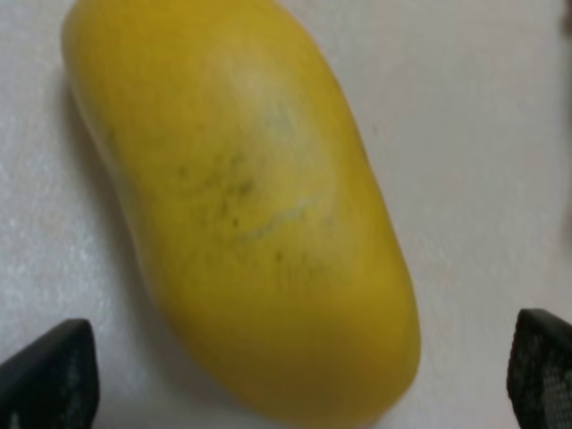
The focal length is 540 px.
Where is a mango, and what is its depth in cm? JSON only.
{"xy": [215, 111], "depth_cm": 10.3}
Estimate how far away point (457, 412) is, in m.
0.184
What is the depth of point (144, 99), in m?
0.106
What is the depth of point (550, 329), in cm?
10.9
